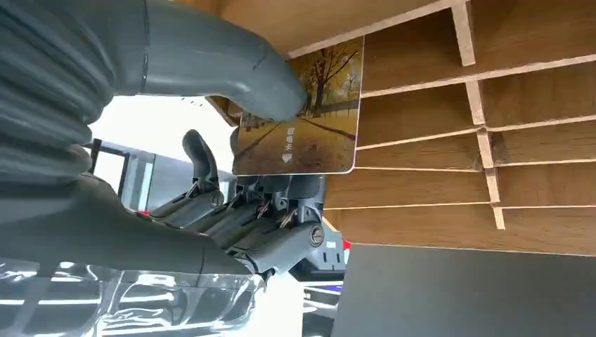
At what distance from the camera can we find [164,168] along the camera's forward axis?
3.58 m

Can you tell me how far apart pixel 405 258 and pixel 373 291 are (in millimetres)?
45

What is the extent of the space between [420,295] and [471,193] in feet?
0.45

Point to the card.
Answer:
(310, 119)

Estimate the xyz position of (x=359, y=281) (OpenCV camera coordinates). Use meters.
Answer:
(0.062, 0.111, 0.307)

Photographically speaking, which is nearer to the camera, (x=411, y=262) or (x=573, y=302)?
(x=573, y=302)

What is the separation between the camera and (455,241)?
0.19m

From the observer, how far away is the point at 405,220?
213 mm

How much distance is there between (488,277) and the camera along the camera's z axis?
0.23m

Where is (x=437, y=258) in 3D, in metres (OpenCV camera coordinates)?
(0.121, 0.076, 0.264)

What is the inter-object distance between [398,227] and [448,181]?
2.11 inches

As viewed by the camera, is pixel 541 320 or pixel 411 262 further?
pixel 411 262

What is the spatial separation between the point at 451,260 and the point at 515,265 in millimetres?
45

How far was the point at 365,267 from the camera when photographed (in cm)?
30.8

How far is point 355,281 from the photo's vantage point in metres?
0.31

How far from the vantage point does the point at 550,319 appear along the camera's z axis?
0.21 metres

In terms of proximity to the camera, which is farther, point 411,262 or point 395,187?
point 411,262

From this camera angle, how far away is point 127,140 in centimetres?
45.3
